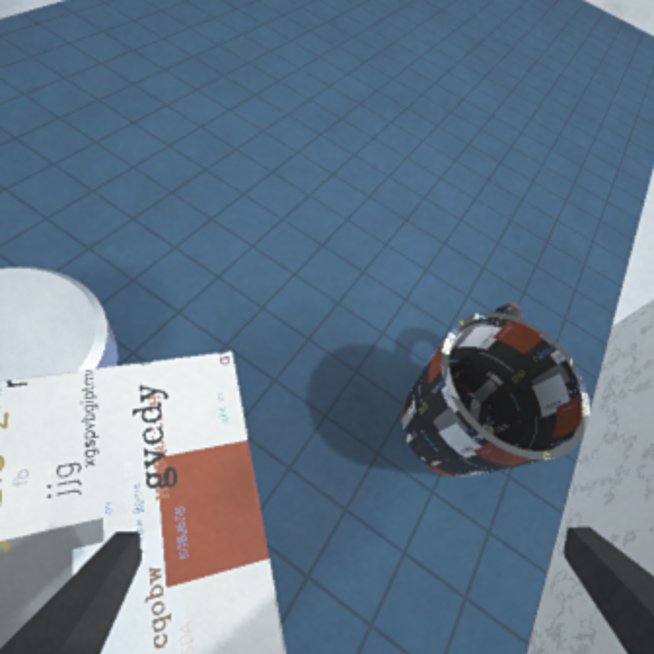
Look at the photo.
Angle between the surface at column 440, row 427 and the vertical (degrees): 6
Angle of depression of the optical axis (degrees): 56
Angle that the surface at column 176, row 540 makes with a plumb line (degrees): 90
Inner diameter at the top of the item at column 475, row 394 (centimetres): 6.9
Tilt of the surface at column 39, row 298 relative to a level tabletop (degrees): 0
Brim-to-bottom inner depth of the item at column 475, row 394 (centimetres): 6.6
